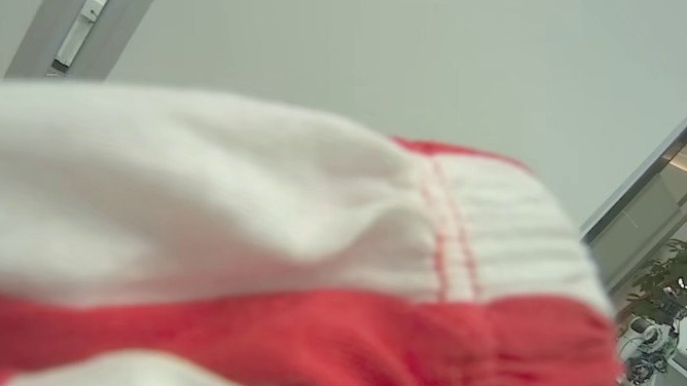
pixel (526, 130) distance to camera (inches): 35.7
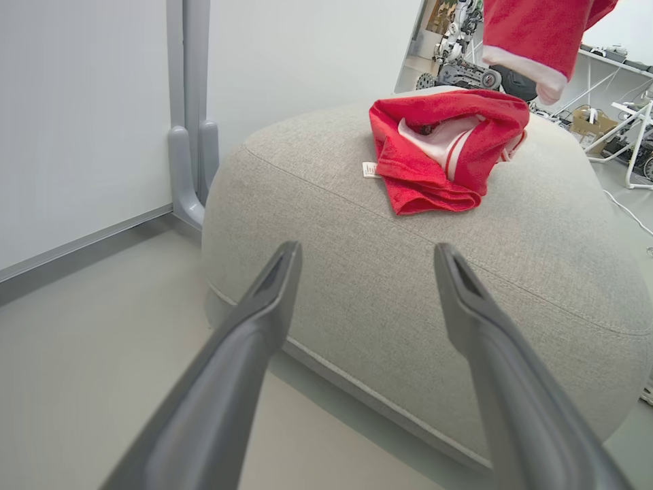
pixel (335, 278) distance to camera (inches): 14.4
